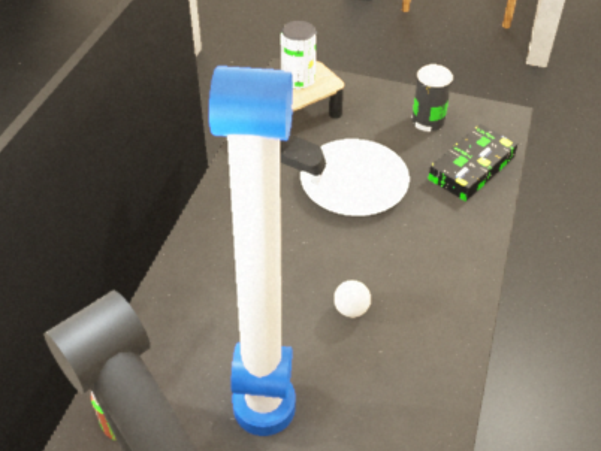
**Would you say the box at (473,162) lies more than 2m from where the camera is? Return a boolean.**
False

**Which lies at a shorter distance from the camera: the can at (431,97) or the ball at (352,299)?**
The ball

**Estimate the distance between the camera and the plate at (358,178).**
1.5m

**Which is nearer in depth, the point at (141,409) or the point at (150,303)?**
The point at (141,409)

**How far away from the viewer does the point at (305,96) sit?**
1.5m

